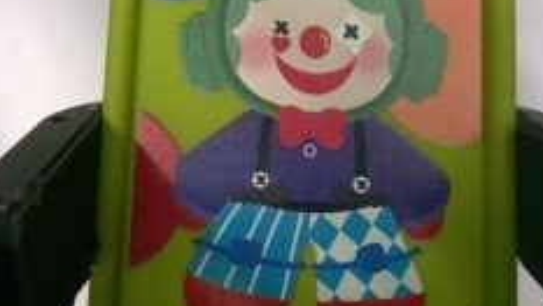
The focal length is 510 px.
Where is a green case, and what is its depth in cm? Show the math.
Location: (308, 204)
Edge pixels: (106, 93), (513, 93)
Size in the image = 513 - 106 = 407 px
True size ≈ 6.6 cm
Distance = focal length * true size / size in the image = 510 * 6.6 / 407 = 8.3 cm
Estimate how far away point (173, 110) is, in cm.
8.2
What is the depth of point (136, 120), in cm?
8.2
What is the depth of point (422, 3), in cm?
8.4
